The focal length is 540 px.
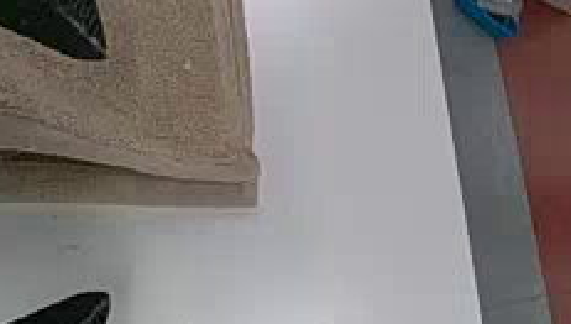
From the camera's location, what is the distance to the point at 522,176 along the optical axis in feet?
6.556

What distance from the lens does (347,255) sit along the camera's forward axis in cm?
30.9

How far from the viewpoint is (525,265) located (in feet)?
6.112

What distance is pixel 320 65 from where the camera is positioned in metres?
0.339

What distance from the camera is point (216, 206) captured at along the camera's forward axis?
263 millimetres

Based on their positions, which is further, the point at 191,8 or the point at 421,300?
the point at 421,300

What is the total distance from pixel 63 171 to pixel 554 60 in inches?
103.17

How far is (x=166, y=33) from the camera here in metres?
0.273

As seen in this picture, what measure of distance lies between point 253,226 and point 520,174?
76.47 inches

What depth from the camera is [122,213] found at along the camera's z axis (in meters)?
0.240

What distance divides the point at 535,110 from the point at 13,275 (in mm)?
2310

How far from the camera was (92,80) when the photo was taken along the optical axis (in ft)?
0.796

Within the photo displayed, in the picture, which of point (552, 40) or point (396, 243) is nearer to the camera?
point (396, 243)

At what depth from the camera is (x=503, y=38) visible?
7.133ft

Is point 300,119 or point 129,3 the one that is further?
point 300,119

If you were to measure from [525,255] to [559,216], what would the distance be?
1.151ft

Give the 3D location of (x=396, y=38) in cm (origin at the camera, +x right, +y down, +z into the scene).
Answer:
(8.1, -9.0, 38.9)

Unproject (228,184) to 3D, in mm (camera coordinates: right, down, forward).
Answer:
(-27, 11, 264)

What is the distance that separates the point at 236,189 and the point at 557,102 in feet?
7.988

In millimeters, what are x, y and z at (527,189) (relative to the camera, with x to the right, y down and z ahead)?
(926, 104, 2000)

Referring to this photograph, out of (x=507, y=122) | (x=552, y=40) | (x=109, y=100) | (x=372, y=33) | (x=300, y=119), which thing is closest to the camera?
(x=109, y=100)

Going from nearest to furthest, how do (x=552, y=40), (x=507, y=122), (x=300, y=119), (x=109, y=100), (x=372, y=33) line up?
1. (x=109, y=100)
2. (x=300, y=119)
3. (x=372, y=33)
4. (x=507, y=122)
5. (x=552, y=40)
